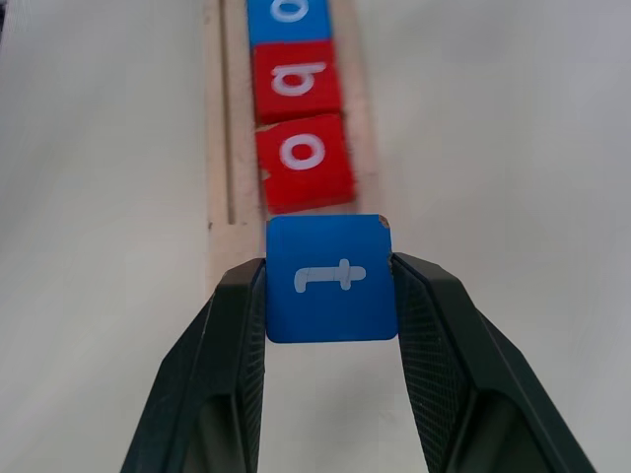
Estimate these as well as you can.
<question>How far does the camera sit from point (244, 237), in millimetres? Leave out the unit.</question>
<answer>130</answer>
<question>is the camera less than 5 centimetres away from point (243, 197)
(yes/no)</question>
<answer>no</answer>
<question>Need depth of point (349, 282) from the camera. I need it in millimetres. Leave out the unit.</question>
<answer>95</answer>
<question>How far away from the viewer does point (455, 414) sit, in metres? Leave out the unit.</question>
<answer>0.061</answer>
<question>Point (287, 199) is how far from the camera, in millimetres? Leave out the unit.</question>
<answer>126</answer>
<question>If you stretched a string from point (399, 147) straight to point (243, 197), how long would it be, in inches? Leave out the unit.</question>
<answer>2.4</answer>
